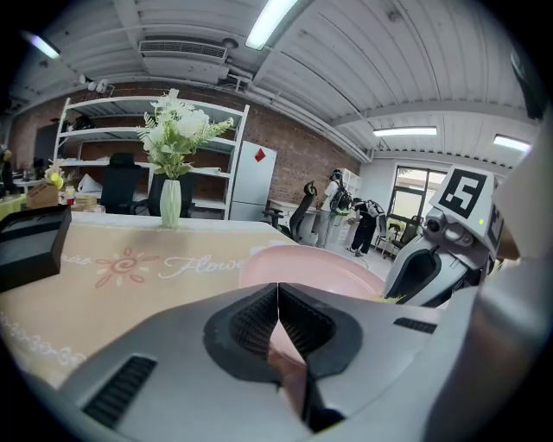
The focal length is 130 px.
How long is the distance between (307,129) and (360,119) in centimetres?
115.2

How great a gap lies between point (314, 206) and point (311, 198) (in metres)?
1.640

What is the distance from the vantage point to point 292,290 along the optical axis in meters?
0.094

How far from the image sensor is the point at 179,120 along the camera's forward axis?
0.166m

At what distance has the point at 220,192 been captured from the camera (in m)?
2.090

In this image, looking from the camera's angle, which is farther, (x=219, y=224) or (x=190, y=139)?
(x=219, y=224)

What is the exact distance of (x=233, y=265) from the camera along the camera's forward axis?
0.226 meters

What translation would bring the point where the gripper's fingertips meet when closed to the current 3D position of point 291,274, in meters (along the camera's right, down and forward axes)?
(0.020, 0.046, 0.115)

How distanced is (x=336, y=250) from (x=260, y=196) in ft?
6.498

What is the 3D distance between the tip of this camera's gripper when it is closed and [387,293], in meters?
0.136

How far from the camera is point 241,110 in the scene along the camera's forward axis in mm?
1885

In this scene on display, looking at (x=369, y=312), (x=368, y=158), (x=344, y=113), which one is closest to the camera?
(x=369, y=312)

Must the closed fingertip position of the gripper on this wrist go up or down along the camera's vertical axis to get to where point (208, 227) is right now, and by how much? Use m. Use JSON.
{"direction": "up", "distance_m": 0.032}

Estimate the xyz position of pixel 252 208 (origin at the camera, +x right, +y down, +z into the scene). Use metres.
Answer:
(-0.343, -0.172, 1.891)

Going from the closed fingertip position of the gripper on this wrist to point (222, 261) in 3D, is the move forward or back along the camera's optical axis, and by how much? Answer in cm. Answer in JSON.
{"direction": "forward", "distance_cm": 11.9}

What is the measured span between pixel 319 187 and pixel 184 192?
2.887 m

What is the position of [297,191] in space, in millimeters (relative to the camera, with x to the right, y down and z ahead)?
(487, -659, 2899)

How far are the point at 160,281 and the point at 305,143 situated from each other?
3186 mm

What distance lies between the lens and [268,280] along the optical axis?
19.6 cm

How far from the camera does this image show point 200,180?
75.18 inches

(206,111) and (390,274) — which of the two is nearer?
(390,274)

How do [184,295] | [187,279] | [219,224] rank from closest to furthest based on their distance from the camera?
[184,295], [187,279], [219,224]

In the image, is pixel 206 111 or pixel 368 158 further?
pixel 368 158

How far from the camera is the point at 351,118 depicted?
2.073 meters

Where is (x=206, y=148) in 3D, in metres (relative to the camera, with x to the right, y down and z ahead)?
(-1.111, -1.148, 1.777)

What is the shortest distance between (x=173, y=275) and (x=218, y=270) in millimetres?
71

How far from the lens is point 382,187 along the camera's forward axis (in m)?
3.138
